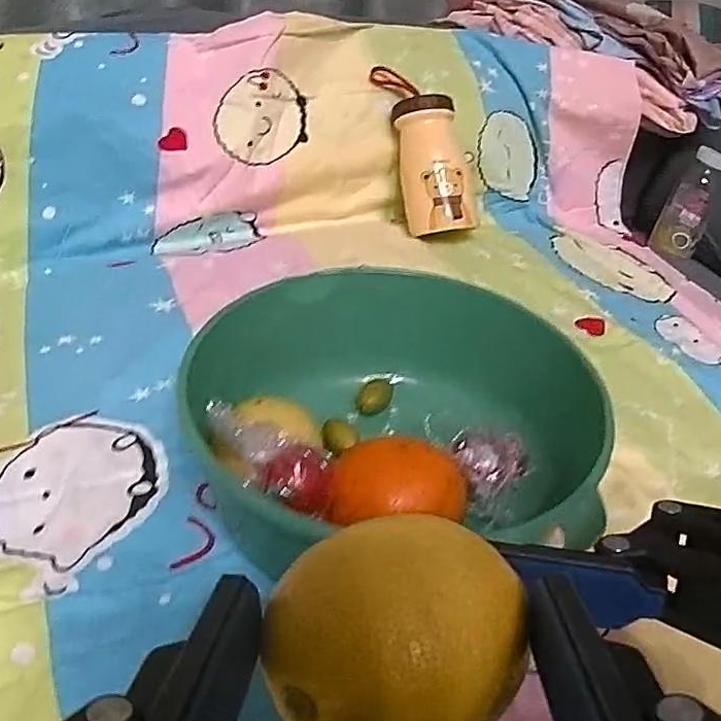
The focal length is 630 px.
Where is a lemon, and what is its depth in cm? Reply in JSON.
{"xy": [397, 629], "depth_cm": 10.2}
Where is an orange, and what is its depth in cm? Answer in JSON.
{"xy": [385, 476], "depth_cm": 28.0}
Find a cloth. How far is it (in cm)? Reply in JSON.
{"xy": [688, 53], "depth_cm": 66.3}
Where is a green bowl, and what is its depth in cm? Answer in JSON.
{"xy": [465, 359], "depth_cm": 38.4}
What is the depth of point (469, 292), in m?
0.366
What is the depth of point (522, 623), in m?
0.114
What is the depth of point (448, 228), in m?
0.570
